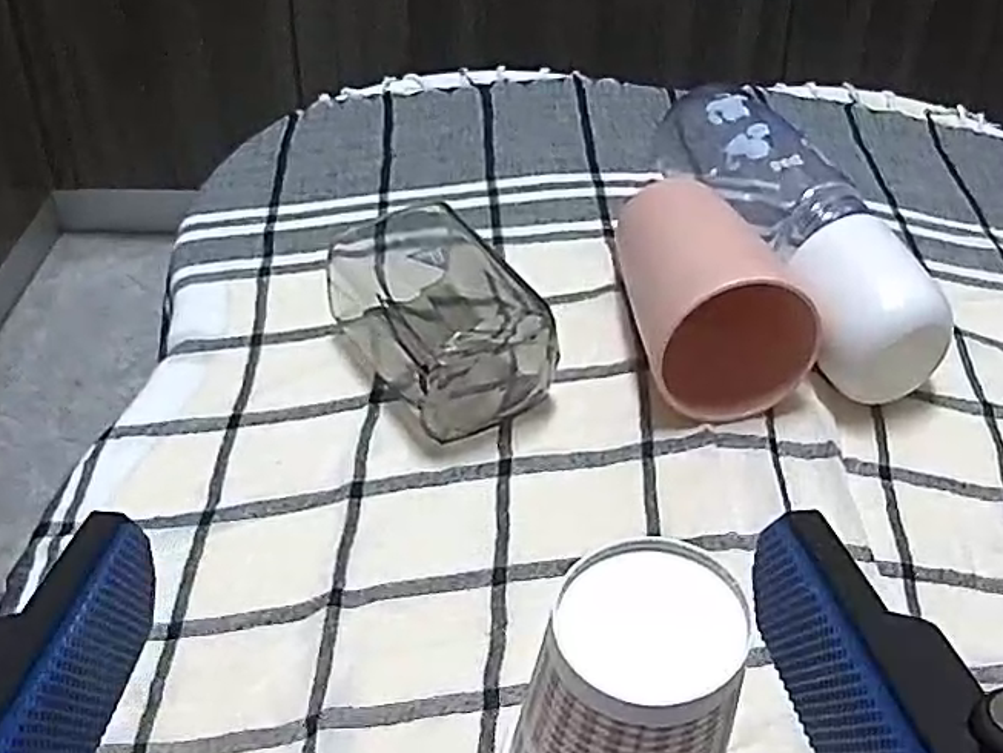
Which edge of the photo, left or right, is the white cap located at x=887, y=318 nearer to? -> right
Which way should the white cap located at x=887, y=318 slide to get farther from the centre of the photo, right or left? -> right
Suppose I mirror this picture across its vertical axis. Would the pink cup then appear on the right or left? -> left
